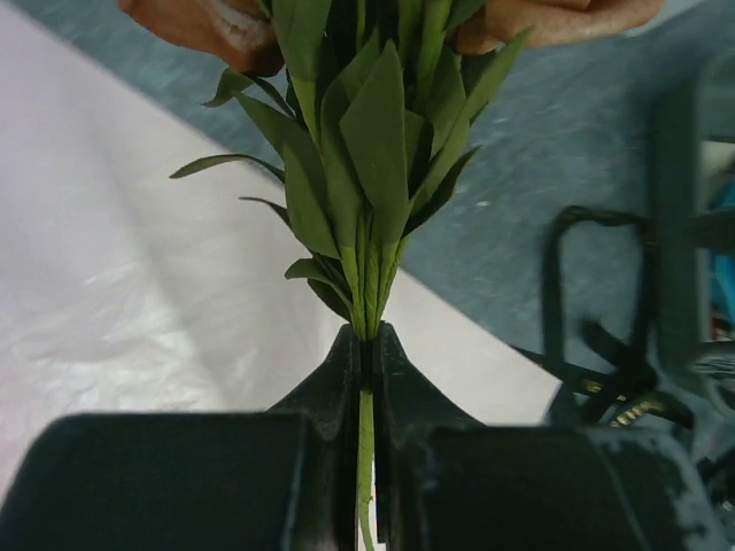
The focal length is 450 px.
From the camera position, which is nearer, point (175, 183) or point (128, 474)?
point (128, 474)

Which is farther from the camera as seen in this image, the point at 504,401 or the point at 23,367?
the point at 504,401

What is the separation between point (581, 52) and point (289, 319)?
1.204ft

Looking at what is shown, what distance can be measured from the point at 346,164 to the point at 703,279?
417 mm

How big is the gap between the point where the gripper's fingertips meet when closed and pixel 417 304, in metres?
0.222

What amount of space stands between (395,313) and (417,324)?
0.071 ft

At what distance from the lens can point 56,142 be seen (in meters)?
0.281

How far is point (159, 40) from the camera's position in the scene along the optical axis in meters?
0.301

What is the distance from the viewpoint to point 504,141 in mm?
395

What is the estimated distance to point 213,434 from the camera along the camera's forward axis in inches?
1.33

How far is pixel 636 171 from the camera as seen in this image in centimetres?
44.8

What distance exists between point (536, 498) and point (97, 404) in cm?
33.2

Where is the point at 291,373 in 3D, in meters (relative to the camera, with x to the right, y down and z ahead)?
(-0.062, 0.072, 0.334)

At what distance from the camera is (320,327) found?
1.116ft

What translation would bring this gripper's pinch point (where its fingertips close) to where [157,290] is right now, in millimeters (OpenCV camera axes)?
(-145, -9, 154)

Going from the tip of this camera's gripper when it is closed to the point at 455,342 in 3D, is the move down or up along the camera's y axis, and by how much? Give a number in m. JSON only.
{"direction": "down", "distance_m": 0.037}

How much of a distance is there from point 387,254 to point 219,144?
24.3cm

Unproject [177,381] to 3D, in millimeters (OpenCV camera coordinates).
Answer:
(-136, 72, 308)

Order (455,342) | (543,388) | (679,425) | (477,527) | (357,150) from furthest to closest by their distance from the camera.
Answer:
(679,425) > (543,388) > (455,342) > (357,150) > (477,527)

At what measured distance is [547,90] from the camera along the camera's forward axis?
410 millimetres

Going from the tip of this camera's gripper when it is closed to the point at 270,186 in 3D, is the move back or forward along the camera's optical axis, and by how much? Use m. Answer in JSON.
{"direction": "forward", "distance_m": 0.178}

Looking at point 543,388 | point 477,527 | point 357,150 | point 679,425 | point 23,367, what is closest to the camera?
point 477,527

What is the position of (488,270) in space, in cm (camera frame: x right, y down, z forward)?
(10.0, -0.6, 39.2)

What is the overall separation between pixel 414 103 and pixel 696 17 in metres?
0.541

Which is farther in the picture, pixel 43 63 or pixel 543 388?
pixel 543 388

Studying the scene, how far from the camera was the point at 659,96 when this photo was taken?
1.498 feet

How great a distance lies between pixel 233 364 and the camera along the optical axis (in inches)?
12.63
